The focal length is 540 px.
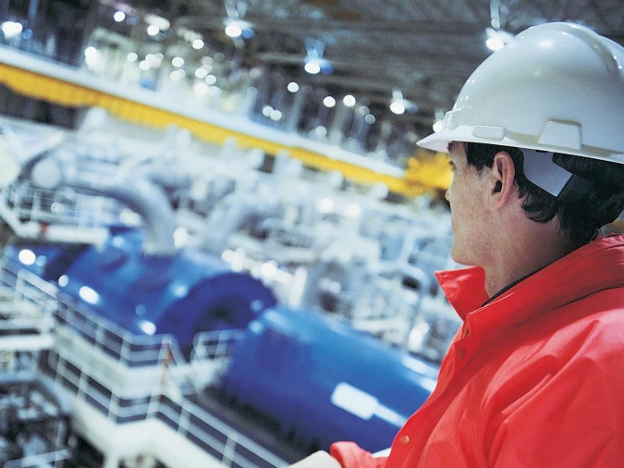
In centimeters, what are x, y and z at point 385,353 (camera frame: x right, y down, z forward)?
(79, 130, 593)

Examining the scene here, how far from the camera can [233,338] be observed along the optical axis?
7.77m

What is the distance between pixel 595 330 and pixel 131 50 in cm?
1464

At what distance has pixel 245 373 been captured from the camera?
6.81 metres

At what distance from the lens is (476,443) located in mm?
999

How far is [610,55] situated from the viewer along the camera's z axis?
120 centimetres

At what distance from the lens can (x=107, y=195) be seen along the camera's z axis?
24.1ft

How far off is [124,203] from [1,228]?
183 cm

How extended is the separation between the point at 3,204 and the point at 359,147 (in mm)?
21624

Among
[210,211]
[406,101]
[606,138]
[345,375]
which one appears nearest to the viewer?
[606,138]

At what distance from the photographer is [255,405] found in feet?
21.9

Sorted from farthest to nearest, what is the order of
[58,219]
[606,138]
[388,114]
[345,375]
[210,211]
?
[388,114] → [210,211] → [58,219] → [345,375] → [606,138]

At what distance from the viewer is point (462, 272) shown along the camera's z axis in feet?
5.17

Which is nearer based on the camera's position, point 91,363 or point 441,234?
point 91,363

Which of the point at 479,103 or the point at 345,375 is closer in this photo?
the point at 479,103

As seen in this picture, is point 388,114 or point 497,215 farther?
point 388,114

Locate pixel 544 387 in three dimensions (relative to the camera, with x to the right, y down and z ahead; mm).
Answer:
(371, 246, 894)

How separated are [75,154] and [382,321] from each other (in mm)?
6473

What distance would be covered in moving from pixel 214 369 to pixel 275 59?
16.4m

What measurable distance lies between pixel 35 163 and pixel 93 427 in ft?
11.0

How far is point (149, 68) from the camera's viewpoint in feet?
51.0

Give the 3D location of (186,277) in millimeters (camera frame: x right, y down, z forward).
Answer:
(-1797, 614, 7590)

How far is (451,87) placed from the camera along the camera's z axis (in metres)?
19.1
